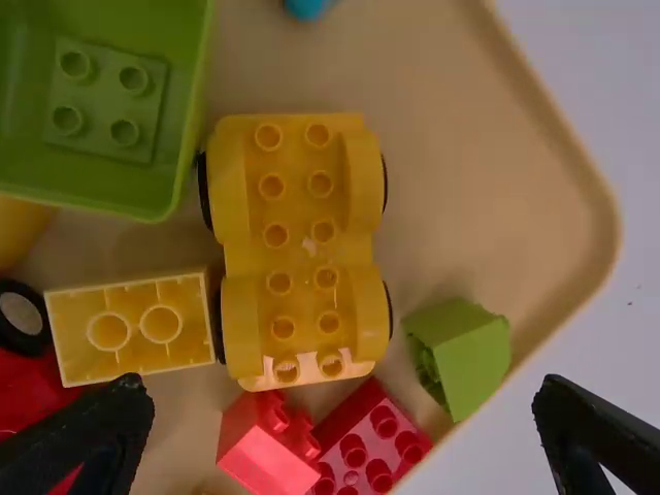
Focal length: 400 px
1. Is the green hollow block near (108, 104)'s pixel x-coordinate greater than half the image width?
no
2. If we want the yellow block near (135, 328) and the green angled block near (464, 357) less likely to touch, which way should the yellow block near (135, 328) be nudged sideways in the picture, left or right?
left
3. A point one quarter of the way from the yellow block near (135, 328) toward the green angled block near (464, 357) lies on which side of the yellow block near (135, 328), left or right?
right
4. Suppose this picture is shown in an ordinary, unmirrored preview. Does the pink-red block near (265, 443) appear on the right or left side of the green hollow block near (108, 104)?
right
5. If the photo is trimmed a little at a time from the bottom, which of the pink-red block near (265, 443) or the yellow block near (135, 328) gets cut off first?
the pink-red block
